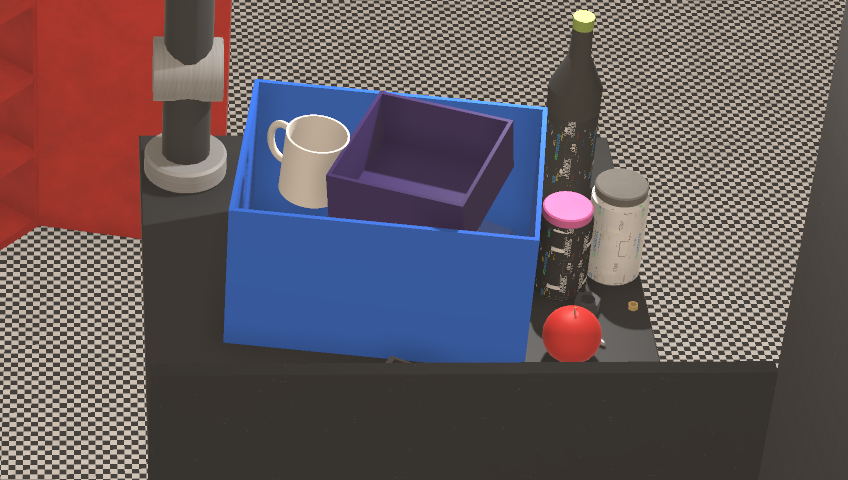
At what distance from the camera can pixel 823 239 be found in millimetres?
4451

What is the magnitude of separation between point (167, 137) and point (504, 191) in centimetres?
48.0

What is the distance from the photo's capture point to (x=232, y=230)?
3.866 meters

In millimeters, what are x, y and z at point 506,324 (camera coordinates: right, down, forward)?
(108, 111, 3929)

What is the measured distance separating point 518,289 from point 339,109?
39.7 cm

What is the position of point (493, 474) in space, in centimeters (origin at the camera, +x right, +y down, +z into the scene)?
(8.0, 26.9, 344.4)

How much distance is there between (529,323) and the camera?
154.54 inches

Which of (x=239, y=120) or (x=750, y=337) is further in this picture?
(x=239, y=120)

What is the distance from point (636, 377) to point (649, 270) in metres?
2.004

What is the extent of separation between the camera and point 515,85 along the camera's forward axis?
19.035 ft

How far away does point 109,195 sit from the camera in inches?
207.93

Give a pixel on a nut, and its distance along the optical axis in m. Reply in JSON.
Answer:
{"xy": [588, 301], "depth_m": 4.097}

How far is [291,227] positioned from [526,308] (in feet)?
1.069

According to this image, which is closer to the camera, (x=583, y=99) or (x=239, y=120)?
(x=583, y=99)

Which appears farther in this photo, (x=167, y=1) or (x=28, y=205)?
(x=28, y=205)

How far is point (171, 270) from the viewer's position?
409.4 cm

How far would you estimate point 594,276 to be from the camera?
413.0 cm

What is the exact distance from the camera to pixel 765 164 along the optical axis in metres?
5.653
